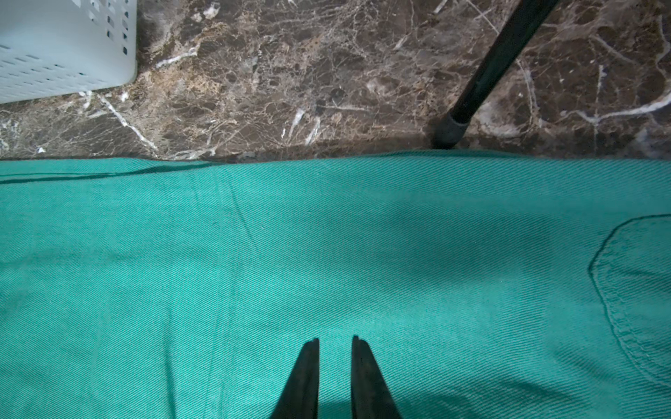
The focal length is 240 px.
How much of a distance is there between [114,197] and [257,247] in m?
0.136

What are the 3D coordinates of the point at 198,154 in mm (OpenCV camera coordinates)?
(-117, -49, 205)

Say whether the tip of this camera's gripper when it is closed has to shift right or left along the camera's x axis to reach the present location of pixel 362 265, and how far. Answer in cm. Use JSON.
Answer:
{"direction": "right", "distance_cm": 2.1}

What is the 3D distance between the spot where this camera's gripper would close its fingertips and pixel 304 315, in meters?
0.079

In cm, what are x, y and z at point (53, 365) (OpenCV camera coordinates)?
(-22.6, 11.5, 19.0)

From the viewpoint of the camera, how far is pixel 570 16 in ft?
0.545

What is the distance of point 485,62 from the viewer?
0.119 m

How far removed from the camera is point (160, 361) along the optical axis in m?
0.176

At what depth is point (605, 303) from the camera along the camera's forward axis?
0.470 ft

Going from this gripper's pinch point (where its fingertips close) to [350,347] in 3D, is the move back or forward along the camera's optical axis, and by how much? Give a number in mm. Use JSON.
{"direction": "forward", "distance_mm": 69}

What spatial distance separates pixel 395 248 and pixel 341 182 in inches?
2.38

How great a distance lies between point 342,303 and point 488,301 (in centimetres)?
9.6

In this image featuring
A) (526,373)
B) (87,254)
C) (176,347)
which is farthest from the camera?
(87,254)

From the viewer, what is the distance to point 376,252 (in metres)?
0.171

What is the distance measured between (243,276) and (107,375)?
13.0 centimetres

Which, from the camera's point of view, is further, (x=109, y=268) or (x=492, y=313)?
(x=109, y=268)

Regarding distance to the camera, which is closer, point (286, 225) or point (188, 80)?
point (286, 225)

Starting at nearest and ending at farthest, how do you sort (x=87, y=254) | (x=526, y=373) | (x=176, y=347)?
(x=526, y=373)
(x=176, y=347)
(x=87, y=254)

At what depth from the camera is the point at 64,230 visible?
0.205m

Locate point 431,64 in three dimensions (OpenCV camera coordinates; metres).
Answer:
(0.076, -0.107, 0.180)

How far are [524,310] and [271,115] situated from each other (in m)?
0.225

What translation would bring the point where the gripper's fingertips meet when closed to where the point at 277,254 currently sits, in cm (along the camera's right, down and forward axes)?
(-4.2, -2.2, 8.4)

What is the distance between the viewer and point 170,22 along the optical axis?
0.725ft

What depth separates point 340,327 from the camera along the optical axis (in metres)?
0.166

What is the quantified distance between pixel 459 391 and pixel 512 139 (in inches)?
6.37

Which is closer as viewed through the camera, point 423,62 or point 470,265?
point 470,265

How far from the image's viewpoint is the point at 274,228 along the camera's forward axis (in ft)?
0.601
